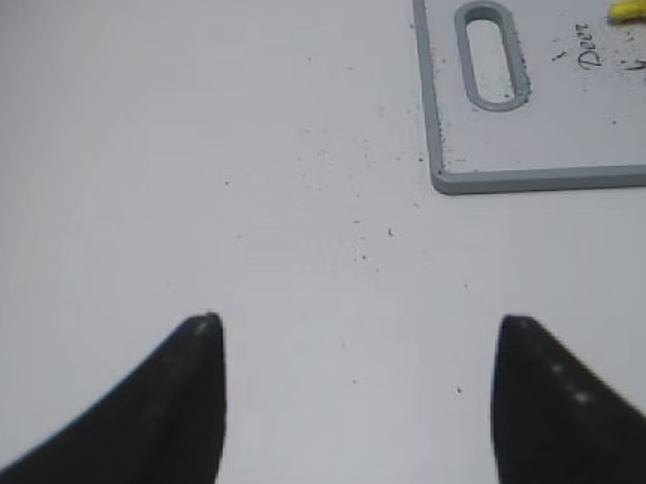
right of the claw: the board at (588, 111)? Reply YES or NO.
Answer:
YES
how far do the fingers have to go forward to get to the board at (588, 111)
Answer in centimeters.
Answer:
34.1 centimeters
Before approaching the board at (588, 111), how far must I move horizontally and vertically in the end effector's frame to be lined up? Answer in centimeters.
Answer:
right by 14.6 centimeters / down by 5.0 centimeters
